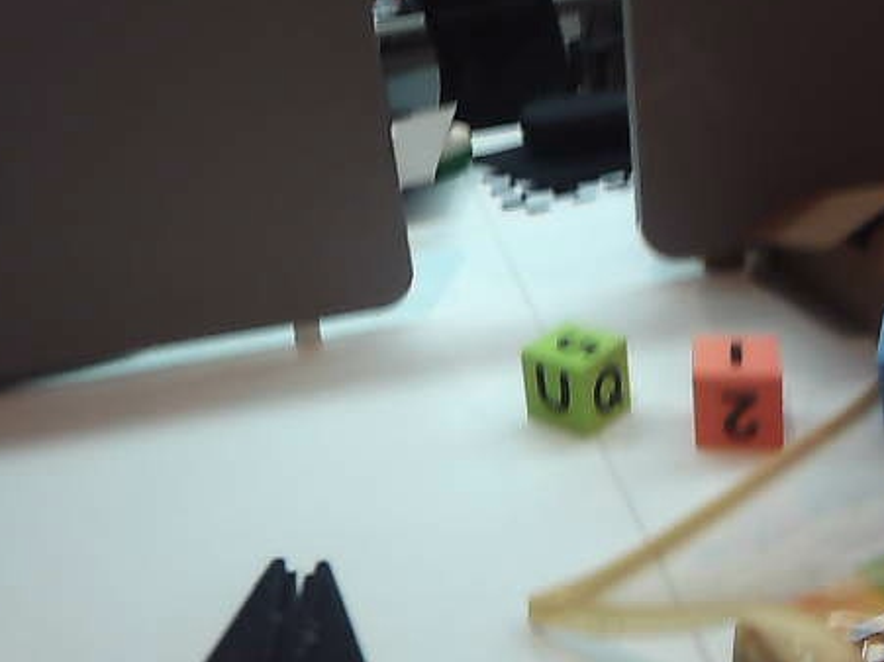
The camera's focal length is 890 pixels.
To guard the green block at [573, 380] against a sideways collision with the orange block at [739, 392], on which side of the green block at [573, 380] should a bumper go, left or right?
right
Imagine a barrier running down the left edge of the frame. Which would be nearer to it sideways, the orange block at [739, 392] or the green block at [573, 380]?
the green block
